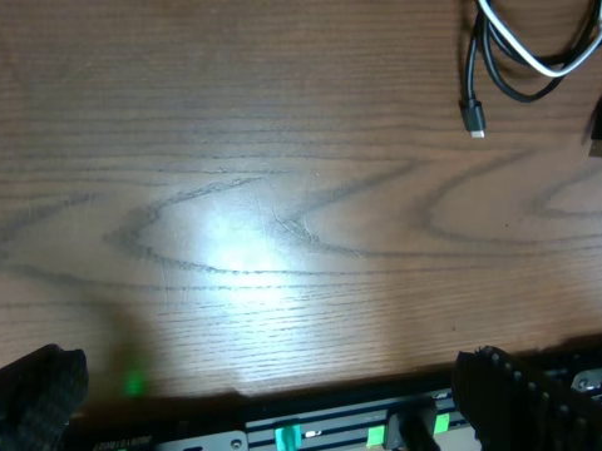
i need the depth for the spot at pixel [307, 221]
28.8 centimeters from the camera.

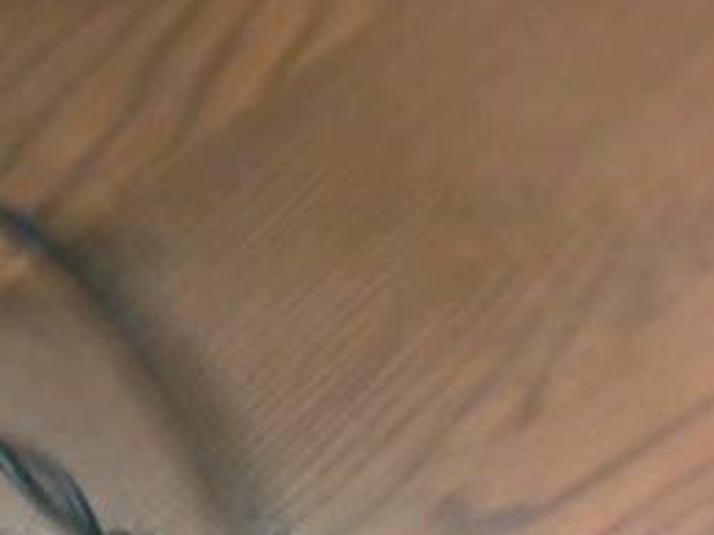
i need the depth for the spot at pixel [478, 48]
41.1 centimeters from the camera.

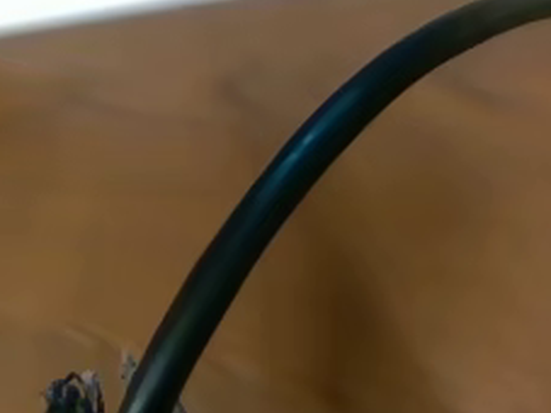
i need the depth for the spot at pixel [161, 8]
79.7 centimeters from the camera.

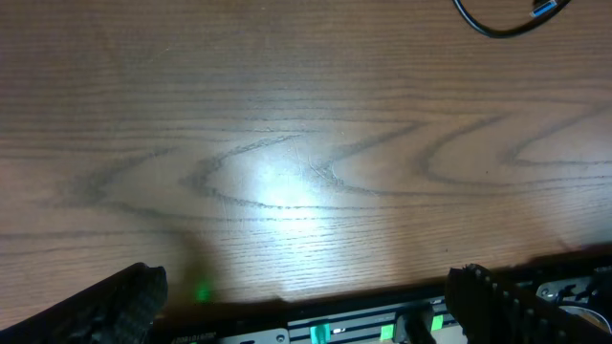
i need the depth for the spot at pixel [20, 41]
20.7 centimeters from the camera.

